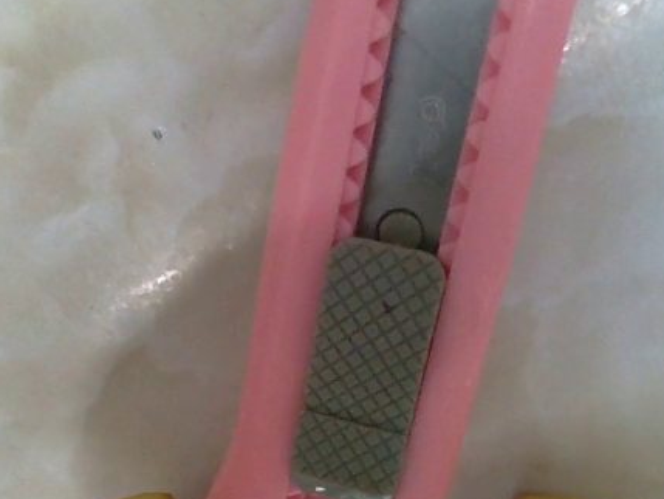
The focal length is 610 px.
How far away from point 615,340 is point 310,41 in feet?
0.18

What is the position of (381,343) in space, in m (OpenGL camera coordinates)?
(0.006, -0.011, -0.071)

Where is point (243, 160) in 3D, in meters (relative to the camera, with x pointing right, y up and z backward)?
(-0.011, 0.011, -0.080)

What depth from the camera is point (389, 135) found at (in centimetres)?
7.7

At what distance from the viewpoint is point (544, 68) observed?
0.215ft

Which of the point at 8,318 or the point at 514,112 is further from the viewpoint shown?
the point at 8,318

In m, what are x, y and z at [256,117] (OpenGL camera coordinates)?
(-0.010, 0.017, -0.078)

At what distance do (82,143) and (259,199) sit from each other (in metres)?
0.03

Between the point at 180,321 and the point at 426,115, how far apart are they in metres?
0.04

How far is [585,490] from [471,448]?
0.059ft

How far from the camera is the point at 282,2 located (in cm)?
7.5

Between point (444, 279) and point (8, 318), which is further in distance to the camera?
point (8, 318)

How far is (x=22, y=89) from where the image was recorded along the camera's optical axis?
8.2 cm

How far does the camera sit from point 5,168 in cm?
8.5

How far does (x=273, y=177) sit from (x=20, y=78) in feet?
0.12

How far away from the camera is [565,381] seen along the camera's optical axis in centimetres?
8.2

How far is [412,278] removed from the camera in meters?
0.07

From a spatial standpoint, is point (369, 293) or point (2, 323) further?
point (2, 323)

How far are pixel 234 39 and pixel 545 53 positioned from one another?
37 mm

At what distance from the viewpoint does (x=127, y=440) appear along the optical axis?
93mm

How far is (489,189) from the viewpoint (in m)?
0.07
